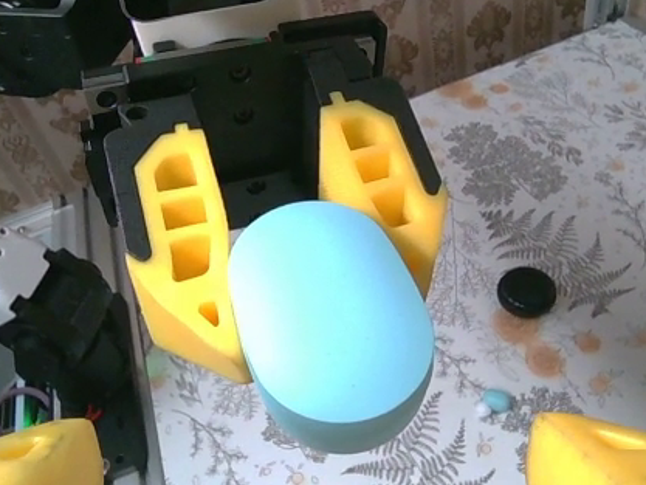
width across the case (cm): 4
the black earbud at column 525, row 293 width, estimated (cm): 5
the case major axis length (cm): 6
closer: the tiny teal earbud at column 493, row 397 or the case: case
